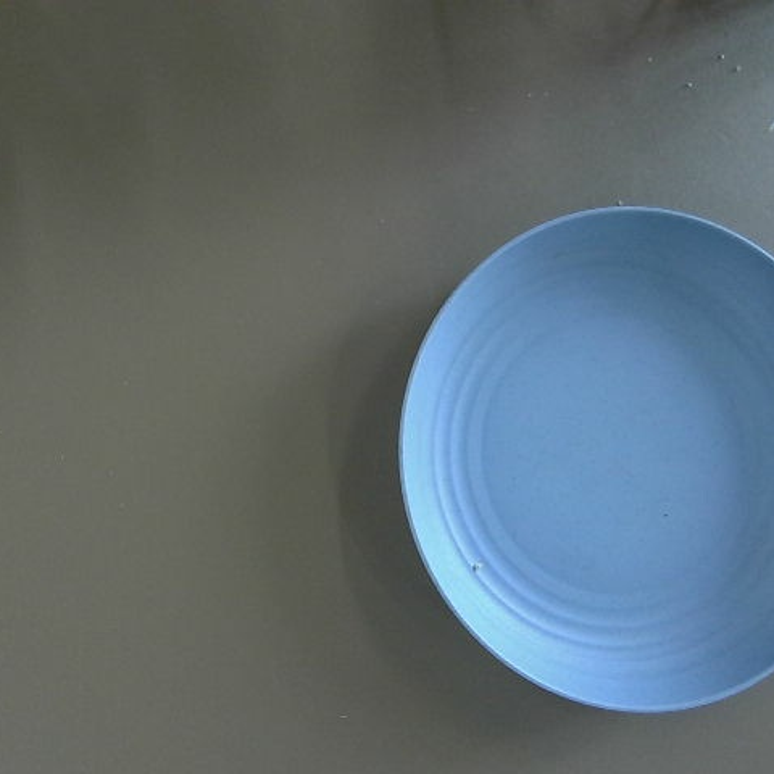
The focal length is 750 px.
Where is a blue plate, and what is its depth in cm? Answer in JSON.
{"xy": [620, 436], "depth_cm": 36.2}
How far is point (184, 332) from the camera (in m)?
0.344
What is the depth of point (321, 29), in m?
0.364
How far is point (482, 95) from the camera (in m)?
0.371
